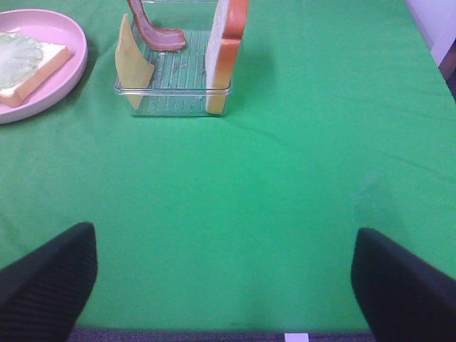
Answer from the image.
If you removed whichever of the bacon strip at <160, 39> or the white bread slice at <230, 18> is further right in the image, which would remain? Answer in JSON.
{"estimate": "the bacon strip"}
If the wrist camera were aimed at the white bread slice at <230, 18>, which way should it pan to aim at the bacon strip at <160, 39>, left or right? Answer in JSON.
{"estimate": "left"}
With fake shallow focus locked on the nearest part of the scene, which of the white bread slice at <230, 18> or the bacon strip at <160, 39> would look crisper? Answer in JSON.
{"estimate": "the white bread slice"}
